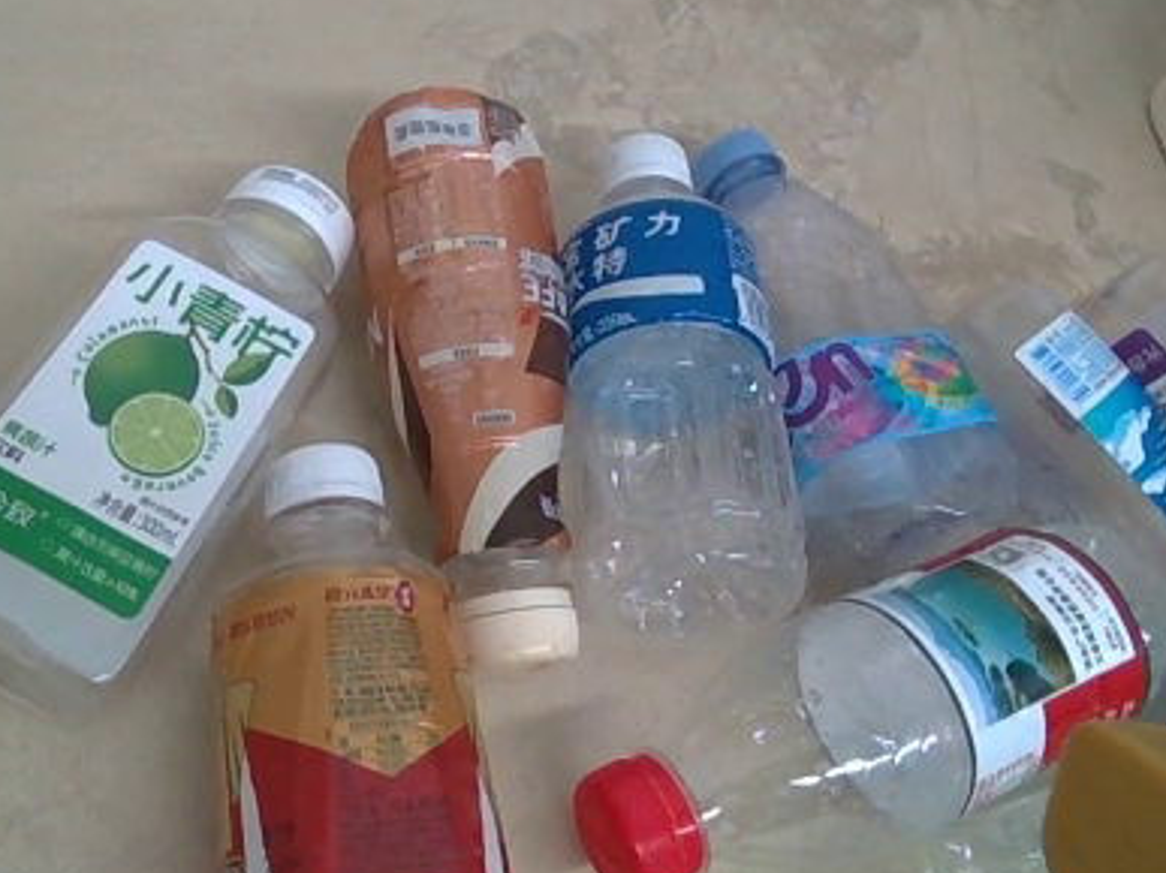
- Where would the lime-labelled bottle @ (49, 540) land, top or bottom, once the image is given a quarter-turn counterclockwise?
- Bottom
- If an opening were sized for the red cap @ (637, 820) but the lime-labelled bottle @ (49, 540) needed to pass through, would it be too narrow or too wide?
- Too narrow
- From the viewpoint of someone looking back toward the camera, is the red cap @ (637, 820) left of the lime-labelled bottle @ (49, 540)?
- Yes
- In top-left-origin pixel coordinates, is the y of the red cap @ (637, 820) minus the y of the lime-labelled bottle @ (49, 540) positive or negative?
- Positive
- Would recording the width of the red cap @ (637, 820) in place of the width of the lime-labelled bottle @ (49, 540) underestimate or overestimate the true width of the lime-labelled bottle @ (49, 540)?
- Underestimate
